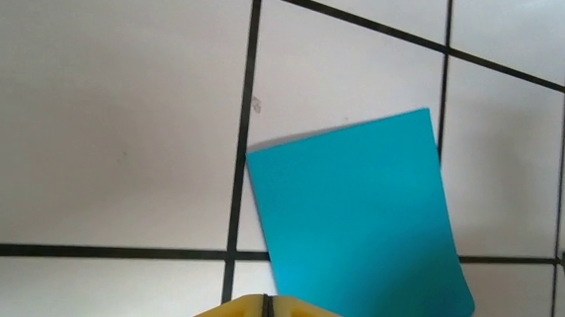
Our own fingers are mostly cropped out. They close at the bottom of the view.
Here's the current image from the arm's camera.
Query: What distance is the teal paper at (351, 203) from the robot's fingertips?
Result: 81 mm
